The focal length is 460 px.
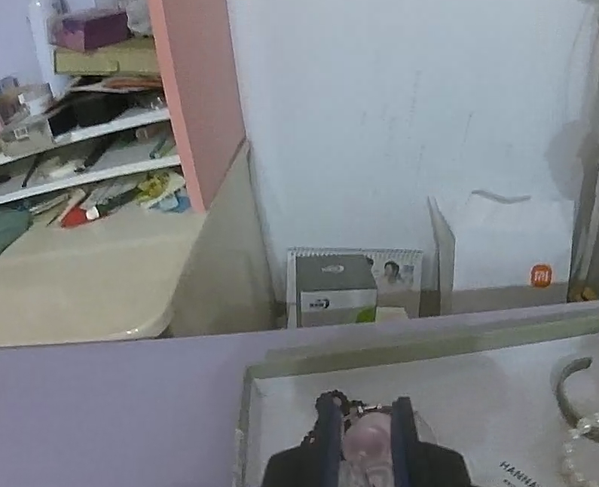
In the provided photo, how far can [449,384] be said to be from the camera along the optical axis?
0.885ft

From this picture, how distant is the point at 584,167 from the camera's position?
0.70 m

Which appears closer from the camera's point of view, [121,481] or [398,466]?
[398,466]

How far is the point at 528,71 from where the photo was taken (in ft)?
2.07

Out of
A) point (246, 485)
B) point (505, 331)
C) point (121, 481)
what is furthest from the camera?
point (505, 331)

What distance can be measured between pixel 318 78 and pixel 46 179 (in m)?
0.42

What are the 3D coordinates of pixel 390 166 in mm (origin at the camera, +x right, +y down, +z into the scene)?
(148, -130, 752)

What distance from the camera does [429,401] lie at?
262 mm

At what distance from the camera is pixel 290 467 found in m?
0.09

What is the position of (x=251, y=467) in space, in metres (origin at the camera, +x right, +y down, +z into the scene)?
(-0.030, 0.124, 0.237)

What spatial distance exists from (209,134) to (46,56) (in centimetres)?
32.0

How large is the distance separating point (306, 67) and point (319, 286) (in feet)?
1.14

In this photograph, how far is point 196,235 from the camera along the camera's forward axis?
1.634 feet

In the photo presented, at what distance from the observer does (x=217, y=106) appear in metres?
0.59

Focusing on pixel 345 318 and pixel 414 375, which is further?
pixel 345 318

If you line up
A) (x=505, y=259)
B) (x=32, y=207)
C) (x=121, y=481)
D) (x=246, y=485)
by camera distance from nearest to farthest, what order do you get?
(x=246, y=485) → (x=121, y=481) → (x=32, y=207) → (x=505, y=259)

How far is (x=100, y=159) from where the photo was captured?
0.59 meters

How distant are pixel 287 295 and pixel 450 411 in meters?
0.63

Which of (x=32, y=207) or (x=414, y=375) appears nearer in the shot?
(x=414, y=375)

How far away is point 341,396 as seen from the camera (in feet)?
0.89

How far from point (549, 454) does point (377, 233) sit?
0.62 m

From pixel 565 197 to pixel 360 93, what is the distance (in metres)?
0.41

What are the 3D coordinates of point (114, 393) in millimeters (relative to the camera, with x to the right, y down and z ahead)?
(-139, 105, 307)
